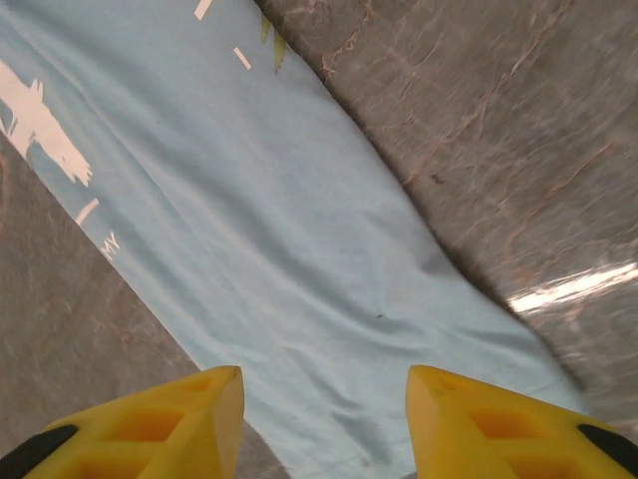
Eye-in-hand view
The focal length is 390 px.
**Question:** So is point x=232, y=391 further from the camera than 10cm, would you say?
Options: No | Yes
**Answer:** No

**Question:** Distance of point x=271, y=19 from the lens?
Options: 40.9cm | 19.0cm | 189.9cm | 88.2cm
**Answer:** 19.0cm

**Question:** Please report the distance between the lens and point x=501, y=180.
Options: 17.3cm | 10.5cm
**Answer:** 17.3cm

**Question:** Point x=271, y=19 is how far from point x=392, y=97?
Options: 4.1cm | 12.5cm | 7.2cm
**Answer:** 7.2cm

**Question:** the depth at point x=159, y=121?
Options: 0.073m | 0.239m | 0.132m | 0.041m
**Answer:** 0.239m

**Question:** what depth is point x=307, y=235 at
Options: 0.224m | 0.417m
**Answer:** 0.224m

